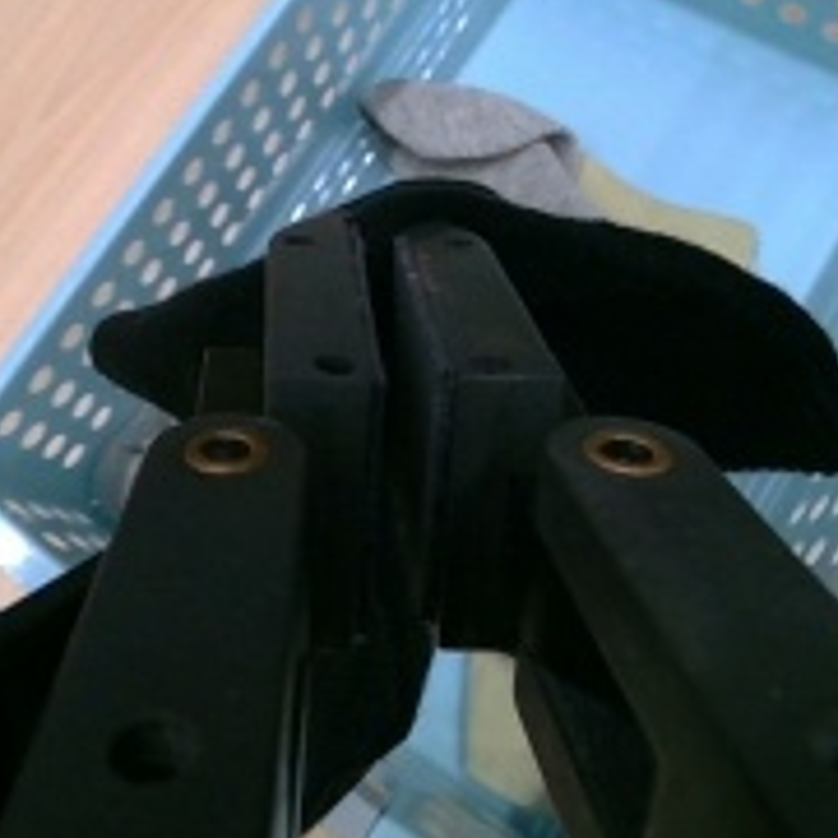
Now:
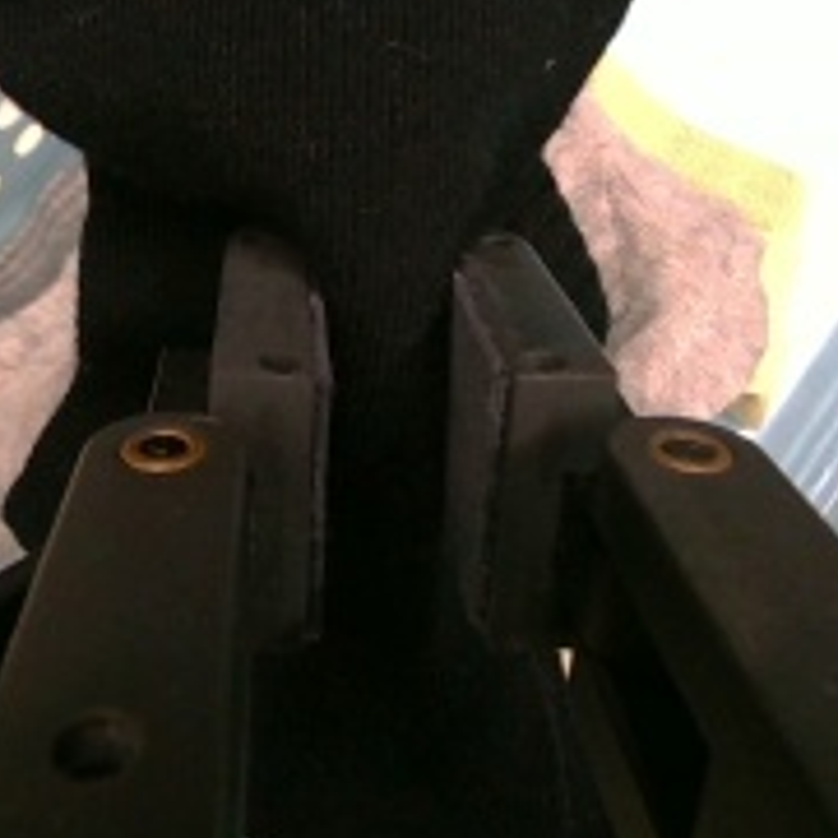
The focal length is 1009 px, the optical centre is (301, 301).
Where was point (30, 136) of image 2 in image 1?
[206, 266]
